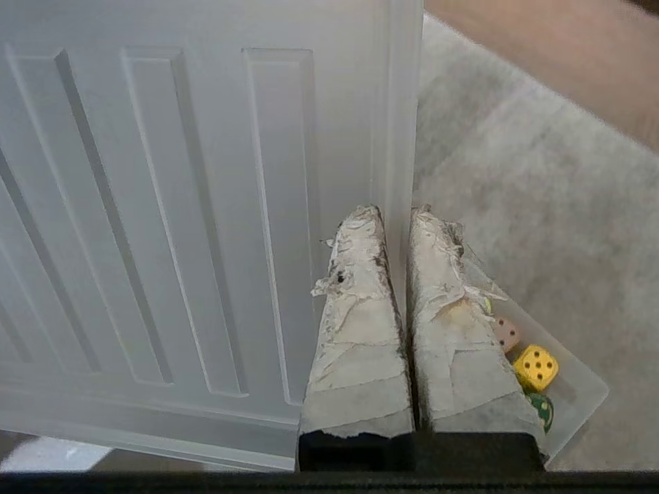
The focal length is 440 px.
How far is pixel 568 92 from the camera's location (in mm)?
842

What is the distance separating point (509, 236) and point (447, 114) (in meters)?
0.28

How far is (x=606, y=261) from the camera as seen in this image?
69.9cm

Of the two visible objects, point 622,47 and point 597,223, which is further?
point 622,47

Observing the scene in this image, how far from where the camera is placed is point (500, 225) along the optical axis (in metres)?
0.75

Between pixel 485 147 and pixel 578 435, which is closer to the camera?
pixel 578 435

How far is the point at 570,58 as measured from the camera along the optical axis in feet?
2.87

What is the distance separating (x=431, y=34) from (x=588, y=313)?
650mm

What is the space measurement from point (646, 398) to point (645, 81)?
2.009 ft

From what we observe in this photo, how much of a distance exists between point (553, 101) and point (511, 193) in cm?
23.1

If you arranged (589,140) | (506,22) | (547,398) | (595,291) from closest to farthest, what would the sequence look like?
1. (547,398)
2. (595,291)
3. (589,140)
4. (506,22)

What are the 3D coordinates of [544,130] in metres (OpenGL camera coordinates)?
(0.409, 0.221, -0.813)

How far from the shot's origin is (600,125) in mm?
802

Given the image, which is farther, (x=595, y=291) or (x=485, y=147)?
(x=485, y=147)

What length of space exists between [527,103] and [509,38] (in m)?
0.18

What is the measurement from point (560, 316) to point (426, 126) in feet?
1.39

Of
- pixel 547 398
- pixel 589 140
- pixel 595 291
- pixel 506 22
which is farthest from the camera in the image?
pixel 506 22

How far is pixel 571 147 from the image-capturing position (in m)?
0.79

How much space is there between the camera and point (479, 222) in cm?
75.5

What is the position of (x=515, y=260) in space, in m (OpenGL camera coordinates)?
(0.311, -0.022, -0.720)

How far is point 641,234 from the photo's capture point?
708mm

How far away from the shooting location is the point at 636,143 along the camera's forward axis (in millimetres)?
778

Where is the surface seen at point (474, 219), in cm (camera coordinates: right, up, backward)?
(25.5, 4.9, -75.9)
